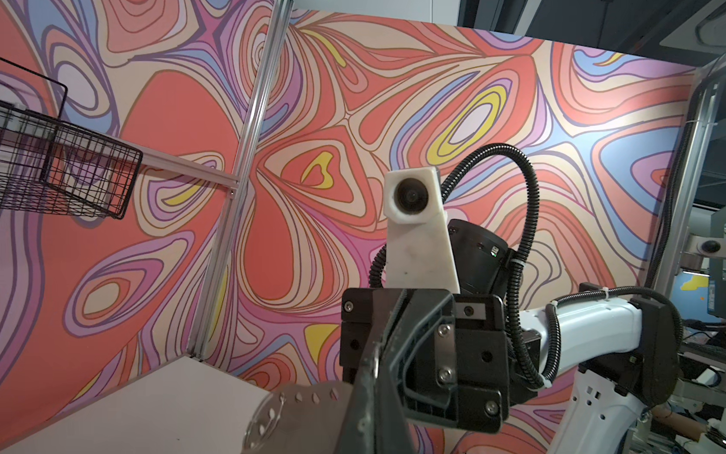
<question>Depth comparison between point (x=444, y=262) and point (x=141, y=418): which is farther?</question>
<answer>point (x=141, y=418)</answer>
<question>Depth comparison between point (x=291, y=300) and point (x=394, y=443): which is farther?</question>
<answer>point (x=291, y=300)</answer>
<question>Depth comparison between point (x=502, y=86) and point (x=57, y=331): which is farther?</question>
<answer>point (x=502, y=86)</answer>
